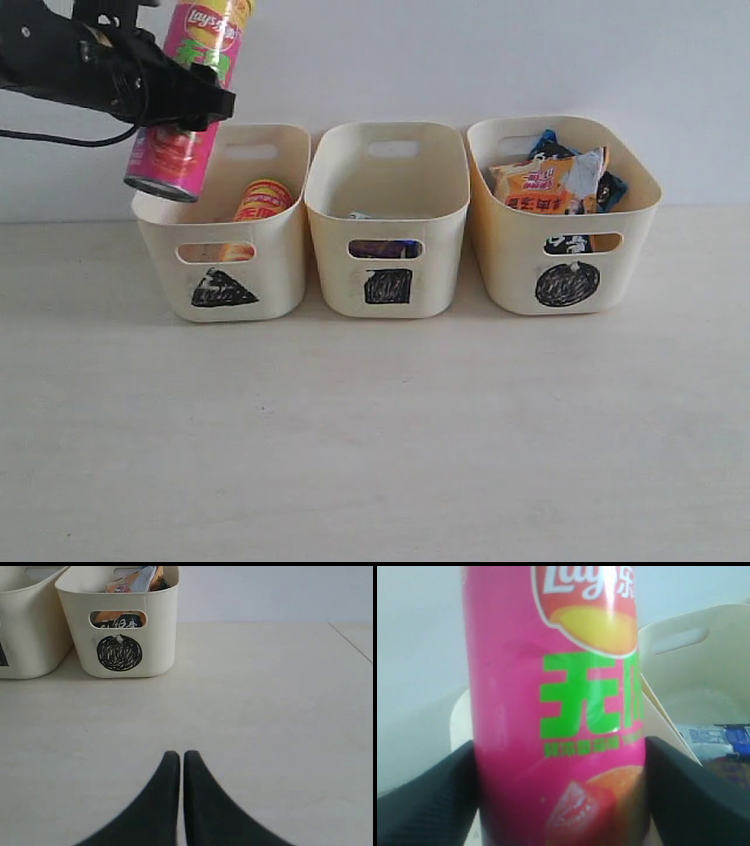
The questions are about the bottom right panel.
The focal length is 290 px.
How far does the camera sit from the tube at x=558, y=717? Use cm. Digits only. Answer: 8.2
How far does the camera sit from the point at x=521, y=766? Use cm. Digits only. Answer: 8.4
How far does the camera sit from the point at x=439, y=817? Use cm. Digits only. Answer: 7.9
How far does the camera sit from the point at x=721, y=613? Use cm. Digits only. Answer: 33.6
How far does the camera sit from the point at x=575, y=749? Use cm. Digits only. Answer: 8.3
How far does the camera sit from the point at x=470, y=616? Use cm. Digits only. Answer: 9.2
